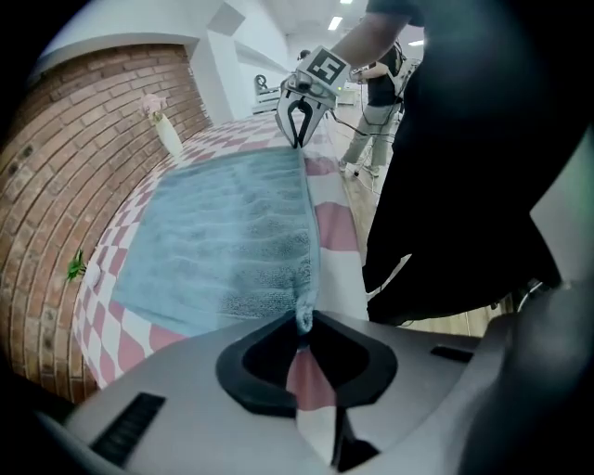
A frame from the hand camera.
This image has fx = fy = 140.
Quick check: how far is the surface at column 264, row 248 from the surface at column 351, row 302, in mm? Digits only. 102
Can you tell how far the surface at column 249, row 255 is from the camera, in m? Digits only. 0.145
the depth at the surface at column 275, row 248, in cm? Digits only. 14.6
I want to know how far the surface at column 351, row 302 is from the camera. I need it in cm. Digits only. 11.7
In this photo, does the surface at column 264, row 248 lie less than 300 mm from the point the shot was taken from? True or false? True.
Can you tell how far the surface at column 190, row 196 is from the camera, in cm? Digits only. 21.6
